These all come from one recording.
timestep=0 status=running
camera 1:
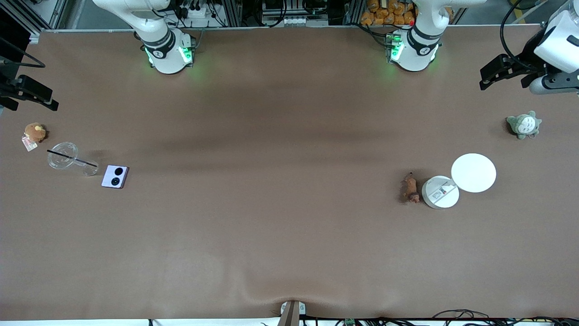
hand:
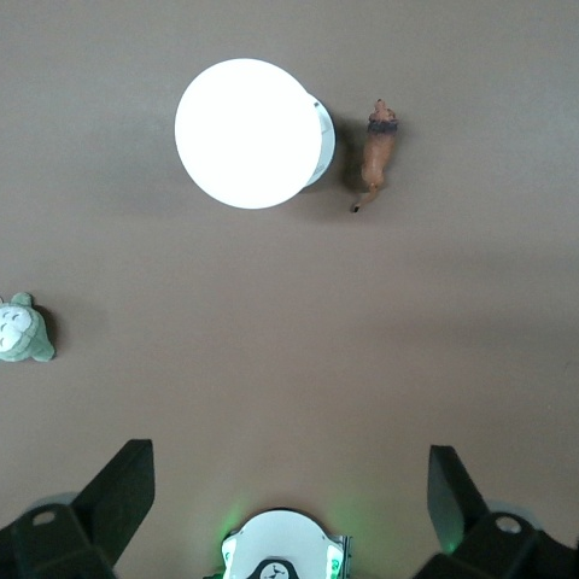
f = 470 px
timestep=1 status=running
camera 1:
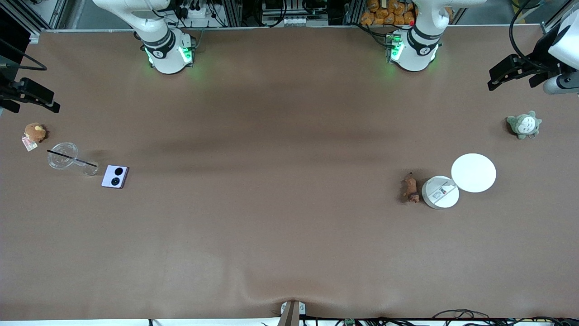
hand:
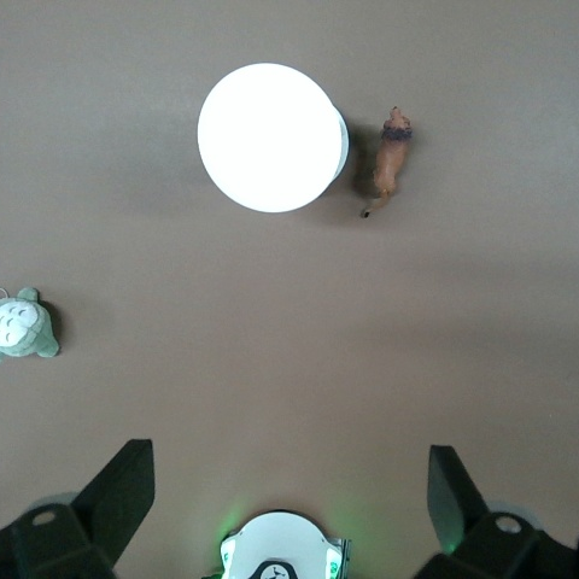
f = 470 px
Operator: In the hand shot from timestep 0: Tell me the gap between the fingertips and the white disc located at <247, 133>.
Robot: 28 cm.
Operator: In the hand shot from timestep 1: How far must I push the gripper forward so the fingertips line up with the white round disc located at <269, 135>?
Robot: 22 cm.
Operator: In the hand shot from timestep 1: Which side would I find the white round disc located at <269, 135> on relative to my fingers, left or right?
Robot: Left.
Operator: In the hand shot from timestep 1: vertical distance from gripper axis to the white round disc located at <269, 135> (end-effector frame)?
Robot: 17 cm up.
